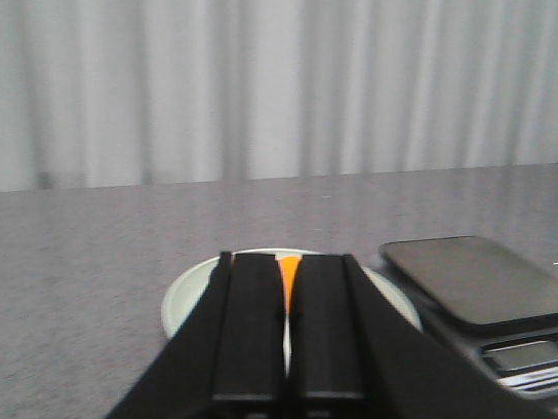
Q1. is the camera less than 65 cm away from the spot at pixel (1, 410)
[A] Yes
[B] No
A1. A

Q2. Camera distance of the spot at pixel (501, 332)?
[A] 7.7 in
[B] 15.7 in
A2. B

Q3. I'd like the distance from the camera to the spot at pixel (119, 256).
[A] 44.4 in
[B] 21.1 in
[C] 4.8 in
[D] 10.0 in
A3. B

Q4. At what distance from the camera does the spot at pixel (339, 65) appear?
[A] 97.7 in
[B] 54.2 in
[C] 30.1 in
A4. C

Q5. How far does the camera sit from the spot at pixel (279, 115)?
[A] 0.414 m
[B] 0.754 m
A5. B

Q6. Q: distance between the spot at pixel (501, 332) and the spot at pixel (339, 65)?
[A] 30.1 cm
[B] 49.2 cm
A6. B

